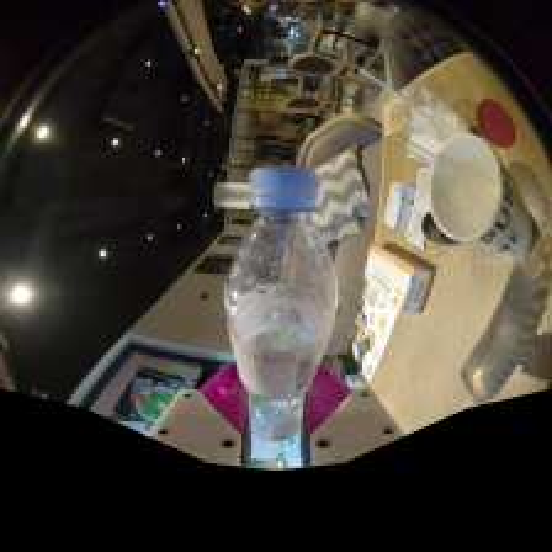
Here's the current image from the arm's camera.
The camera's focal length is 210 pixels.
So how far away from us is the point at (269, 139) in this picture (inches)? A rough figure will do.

That's 215 inches.

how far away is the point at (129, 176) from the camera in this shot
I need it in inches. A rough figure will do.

86 inches or so.

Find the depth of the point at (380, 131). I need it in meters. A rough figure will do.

Estimated at 0.76 meters.

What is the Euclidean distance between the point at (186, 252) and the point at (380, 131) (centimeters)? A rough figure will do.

Around 419 centimeters.

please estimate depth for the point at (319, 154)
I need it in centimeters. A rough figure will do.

Somewhere near 115 centimeters.

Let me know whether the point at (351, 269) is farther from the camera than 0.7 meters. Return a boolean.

true

